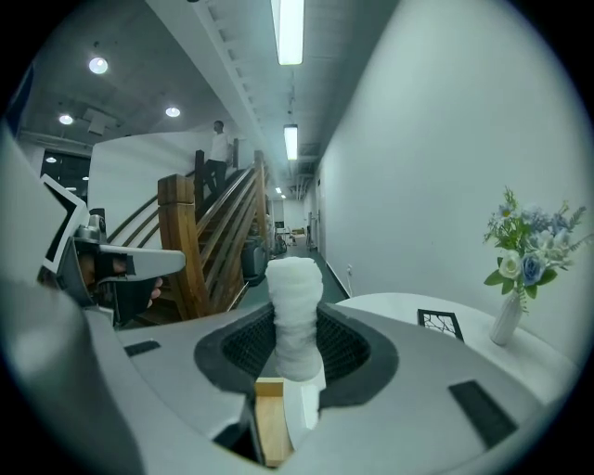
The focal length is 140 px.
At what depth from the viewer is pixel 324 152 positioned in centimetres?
234.5

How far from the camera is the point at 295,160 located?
121.81 inches

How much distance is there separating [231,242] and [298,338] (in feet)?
5.63

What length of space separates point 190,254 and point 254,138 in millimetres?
2189

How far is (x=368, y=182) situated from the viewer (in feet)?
3.20

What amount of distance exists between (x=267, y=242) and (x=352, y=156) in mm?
2080

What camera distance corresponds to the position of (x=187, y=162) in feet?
7.03

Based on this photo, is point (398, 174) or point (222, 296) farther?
point (222, 296)

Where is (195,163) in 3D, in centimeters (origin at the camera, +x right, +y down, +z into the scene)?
(-211.4, -150.3, 237.1)

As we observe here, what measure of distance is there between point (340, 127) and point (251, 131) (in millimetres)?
1306

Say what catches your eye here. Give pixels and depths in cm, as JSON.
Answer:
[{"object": "small white wrapped cylinder", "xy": [294, 315], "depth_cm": 9.5}]

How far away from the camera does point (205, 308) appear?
74.2 centimetres

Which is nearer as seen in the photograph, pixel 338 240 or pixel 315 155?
pixel 338 240

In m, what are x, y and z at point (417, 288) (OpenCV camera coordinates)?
(0.586, 0.260, 0.533)

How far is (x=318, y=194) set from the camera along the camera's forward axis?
3238 millimetres

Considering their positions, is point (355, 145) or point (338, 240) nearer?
point (355, 145)

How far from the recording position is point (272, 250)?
3309 mm

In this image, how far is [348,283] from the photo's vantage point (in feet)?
5.00
